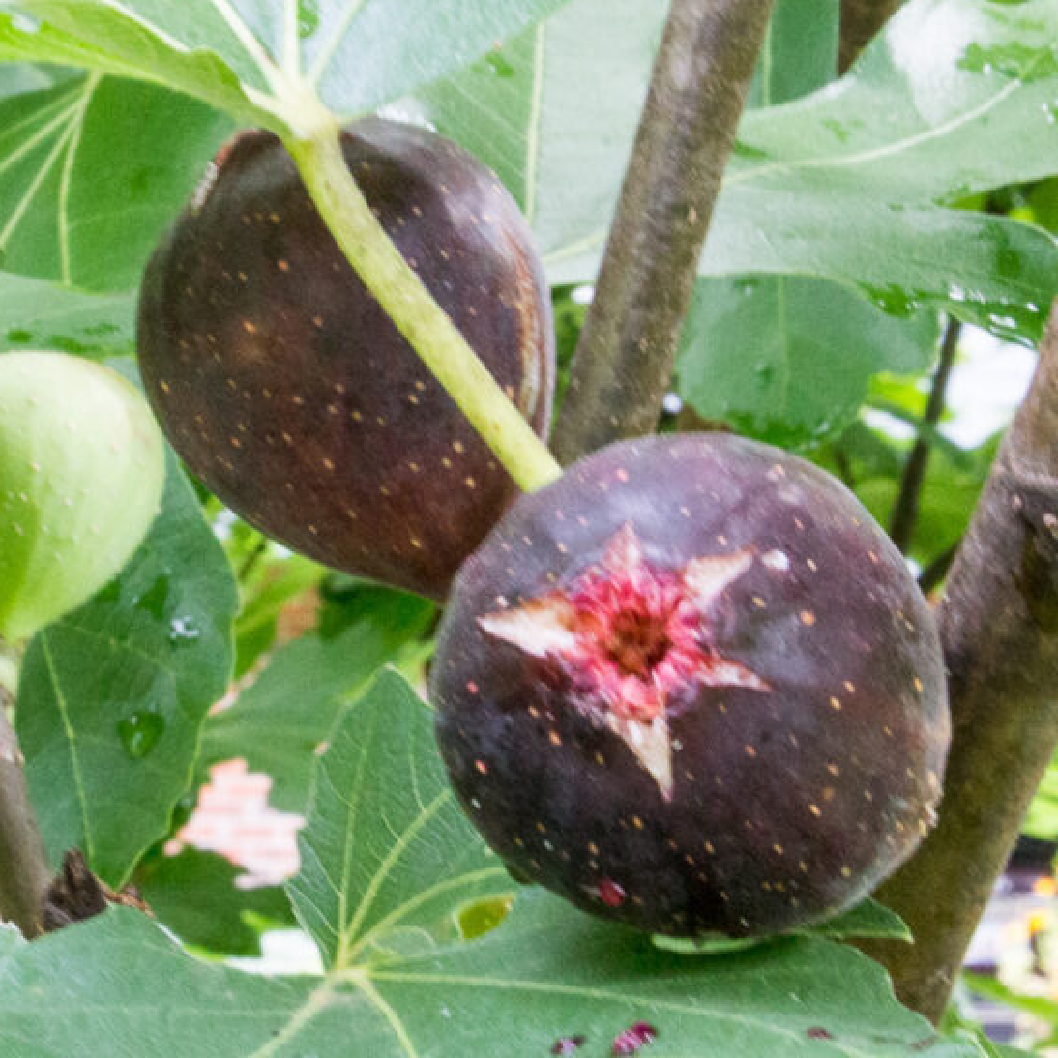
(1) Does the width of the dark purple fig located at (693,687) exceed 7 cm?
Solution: No
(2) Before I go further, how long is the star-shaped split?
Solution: Best guess, 2.2 cm.
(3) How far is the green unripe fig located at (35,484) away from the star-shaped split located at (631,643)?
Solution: Roughly 9.6 cm in a straight line.
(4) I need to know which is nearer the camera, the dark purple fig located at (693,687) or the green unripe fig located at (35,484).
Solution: Should be the dark purple fig.
